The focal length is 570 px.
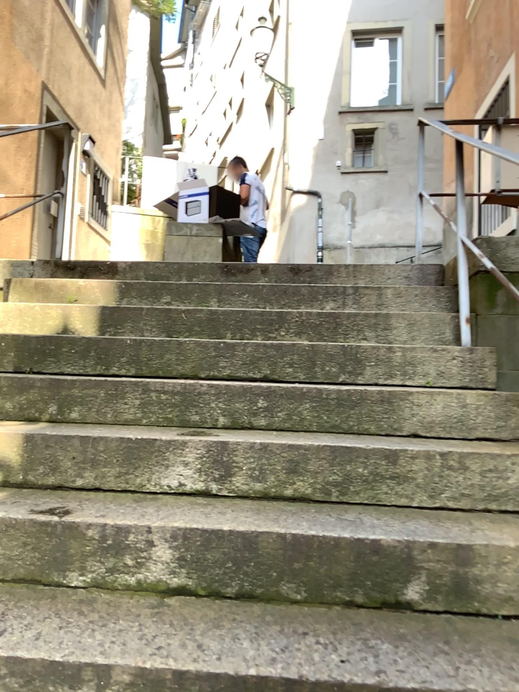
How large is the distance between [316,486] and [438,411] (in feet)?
1.94

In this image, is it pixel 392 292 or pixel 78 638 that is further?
pixel 392 292

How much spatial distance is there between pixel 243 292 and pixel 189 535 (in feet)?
5.69

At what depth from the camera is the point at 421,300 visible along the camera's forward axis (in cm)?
278

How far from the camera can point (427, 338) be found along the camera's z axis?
2473 millimetres

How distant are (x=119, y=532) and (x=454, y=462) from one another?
94 cm

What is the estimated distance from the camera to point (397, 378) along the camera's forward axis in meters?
2.20

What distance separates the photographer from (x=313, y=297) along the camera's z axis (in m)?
2.87

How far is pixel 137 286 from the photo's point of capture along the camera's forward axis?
3043mm

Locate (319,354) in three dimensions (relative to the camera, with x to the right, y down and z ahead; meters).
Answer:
(0.24, 0.04, 2.39)

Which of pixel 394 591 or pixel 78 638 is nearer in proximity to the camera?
pixel 78 638

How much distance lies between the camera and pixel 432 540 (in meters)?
1.33

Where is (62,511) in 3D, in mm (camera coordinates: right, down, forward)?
(-509, 428, 1471)

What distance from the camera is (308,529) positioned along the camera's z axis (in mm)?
1359

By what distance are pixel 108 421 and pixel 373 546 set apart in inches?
40.6

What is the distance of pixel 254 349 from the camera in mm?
2430

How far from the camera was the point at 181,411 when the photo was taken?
2020 millimetres

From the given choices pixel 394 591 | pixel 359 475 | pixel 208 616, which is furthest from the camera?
pixel 359 475

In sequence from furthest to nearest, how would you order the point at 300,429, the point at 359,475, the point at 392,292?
the point at 392,292
the point at 300,429
the point at 359,475

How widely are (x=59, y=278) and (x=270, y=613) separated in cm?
242

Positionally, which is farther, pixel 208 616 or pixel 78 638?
pixel 208 616

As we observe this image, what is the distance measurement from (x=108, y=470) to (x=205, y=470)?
29 centimetres

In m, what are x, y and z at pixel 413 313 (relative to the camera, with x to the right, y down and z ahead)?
(0.71, -0.14, 2.67)
